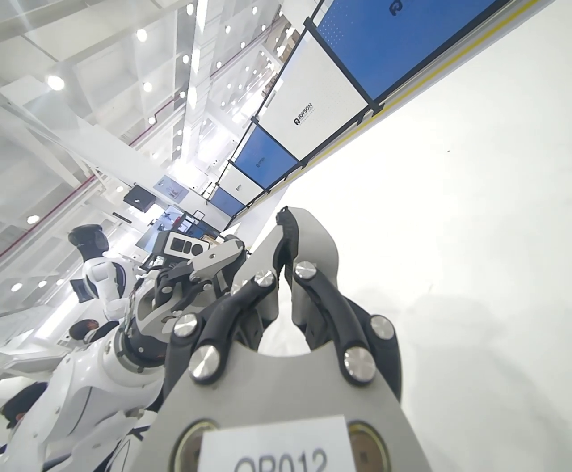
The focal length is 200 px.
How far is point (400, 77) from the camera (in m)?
1.91
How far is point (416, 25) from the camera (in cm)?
158.5
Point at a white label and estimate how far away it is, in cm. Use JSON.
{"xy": [306, 444], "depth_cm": 4.4}
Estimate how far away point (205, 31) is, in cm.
424.4
